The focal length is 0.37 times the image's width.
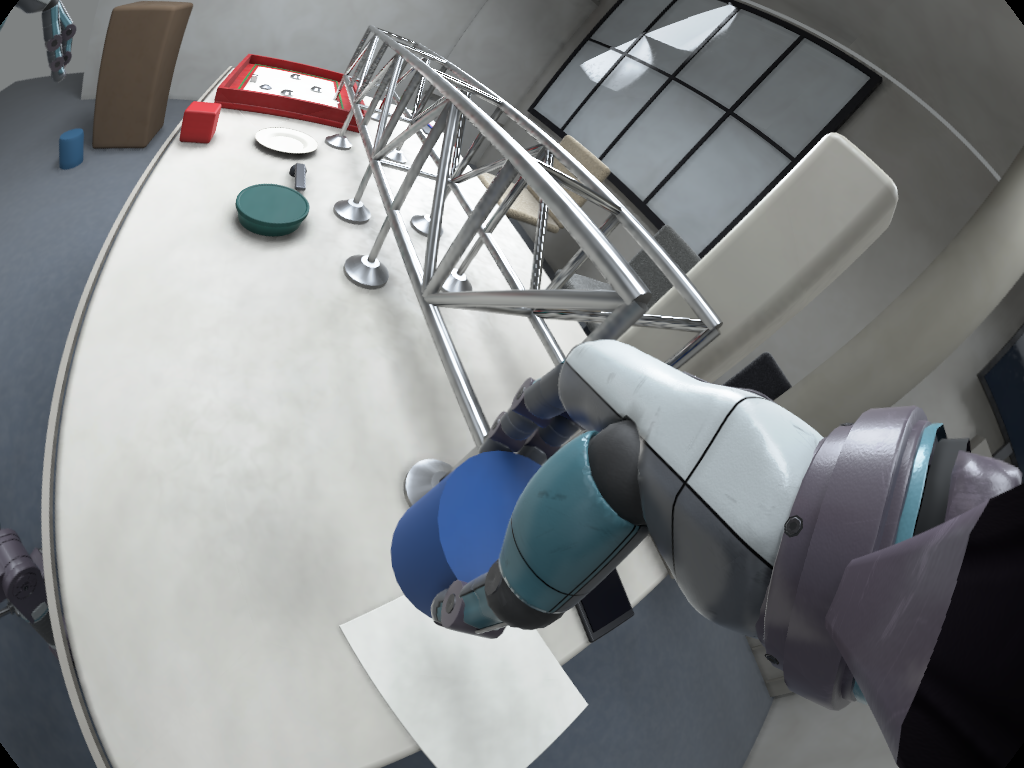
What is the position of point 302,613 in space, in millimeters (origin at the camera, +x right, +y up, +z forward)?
(-216, -237, 297)

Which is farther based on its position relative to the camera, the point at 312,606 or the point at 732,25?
the point at 732,25

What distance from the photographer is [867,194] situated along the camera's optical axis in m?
0.28

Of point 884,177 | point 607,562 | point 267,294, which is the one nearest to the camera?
point 607,562

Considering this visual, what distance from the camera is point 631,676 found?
1210mm

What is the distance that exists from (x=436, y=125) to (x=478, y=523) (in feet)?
1.75

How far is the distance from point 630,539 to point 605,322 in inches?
8.11

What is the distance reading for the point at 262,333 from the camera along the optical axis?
1.495ft

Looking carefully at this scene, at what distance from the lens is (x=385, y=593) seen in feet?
1.19

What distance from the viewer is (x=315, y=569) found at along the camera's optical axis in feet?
1.10

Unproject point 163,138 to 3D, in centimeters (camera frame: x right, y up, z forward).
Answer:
(-234.9, 165.5, 135.0)

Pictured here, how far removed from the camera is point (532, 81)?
10.171 ft

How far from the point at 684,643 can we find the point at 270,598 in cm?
197.2

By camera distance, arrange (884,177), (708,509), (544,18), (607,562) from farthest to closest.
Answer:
(544,18) → (884,177) → (607,562) → (708,509)

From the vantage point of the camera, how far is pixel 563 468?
10.0 cm

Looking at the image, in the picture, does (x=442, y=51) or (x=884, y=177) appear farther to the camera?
(x=442, y=51)

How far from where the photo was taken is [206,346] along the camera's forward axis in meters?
0.39

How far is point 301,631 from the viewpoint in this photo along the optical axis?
0.28 meters

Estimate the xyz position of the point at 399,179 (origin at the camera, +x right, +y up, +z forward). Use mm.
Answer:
(-333, 605, 968)

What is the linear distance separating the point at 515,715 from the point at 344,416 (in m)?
0.45

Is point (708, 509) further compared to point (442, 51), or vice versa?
point (442, 51)

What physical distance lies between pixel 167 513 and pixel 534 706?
483 mm

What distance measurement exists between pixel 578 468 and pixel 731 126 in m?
2.83
